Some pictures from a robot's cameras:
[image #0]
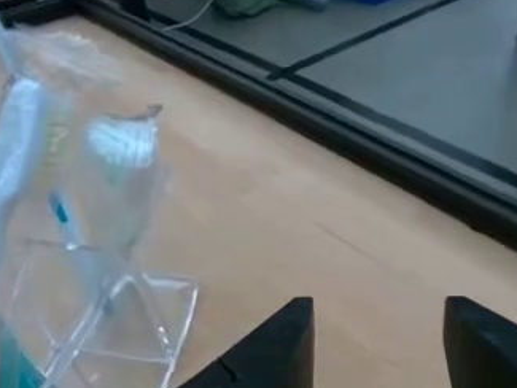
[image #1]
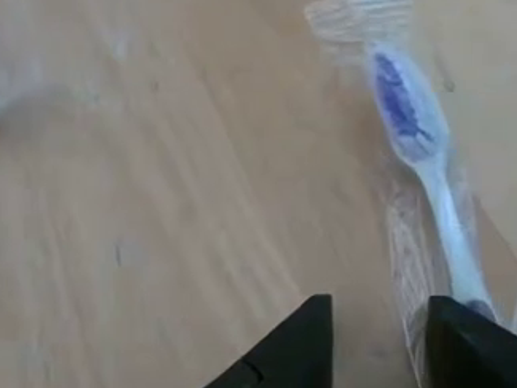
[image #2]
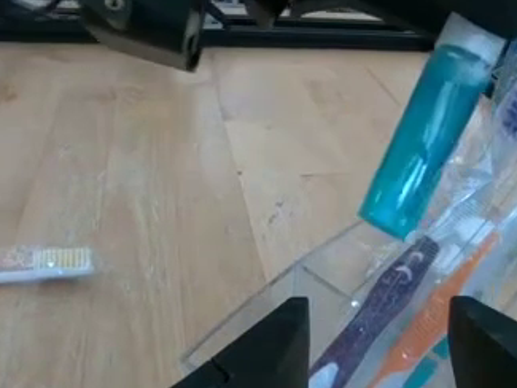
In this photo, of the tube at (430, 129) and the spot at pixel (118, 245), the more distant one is the spot at pixel (118, 245).
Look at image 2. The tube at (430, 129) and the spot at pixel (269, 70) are 0.43 m apart.
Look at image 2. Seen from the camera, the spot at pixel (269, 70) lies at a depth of 0.59 m.
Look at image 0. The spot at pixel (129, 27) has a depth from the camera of 0.58 m.
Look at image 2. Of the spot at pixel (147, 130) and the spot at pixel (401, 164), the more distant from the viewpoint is the spot at pixel (147, 130).
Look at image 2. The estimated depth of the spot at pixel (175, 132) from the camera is 0.45 m.
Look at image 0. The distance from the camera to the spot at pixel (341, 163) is 0.37 m.
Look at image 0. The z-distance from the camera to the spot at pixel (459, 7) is 2.80 m.
